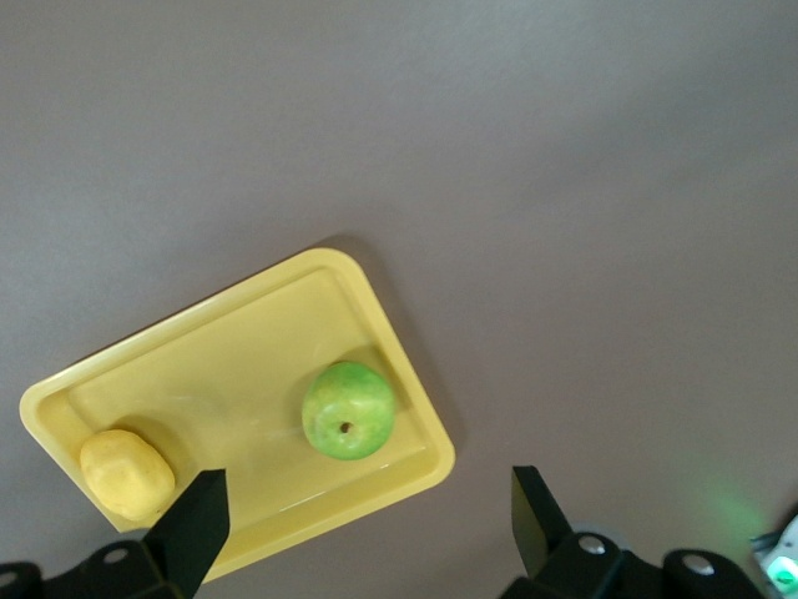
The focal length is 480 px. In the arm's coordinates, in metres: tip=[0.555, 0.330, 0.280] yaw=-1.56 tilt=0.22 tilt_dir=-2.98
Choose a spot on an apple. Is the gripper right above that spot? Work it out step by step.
Apple: pixel (350, 409)
Spot straight below the gripper: (375, 265)
Gap right in the image ≈ -0.023 m
Gap up in the image ≈ -0.104 m
Image right, in the arm's axes = (cos(yaw), sin(yaw)) = (cos(-1.56), sin(-1.56)) = (0.011, -1.000)
Image up, in the arm's axes = (-sin(yaw), cos(yaw)) = (1.000, 0.011)
Move = gap right · image right + gap up · image up = -0.023 · (0.011, -1.000) + (-0.104) · (1.000, 0.011) = (-0.104, 0.022) m
Target = tip + move = (0.555, 0.330) + (-0.104, 0.022) = (0.451, 0.352) m
Length of the move = √((-0.104)² + 0.022²) = 0.106 m
Lined up (within 0.02 m)? 0.106 ≥ 0.02, so no
